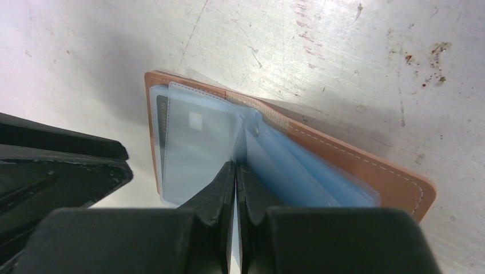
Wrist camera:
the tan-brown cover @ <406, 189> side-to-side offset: 2.8 in to the right
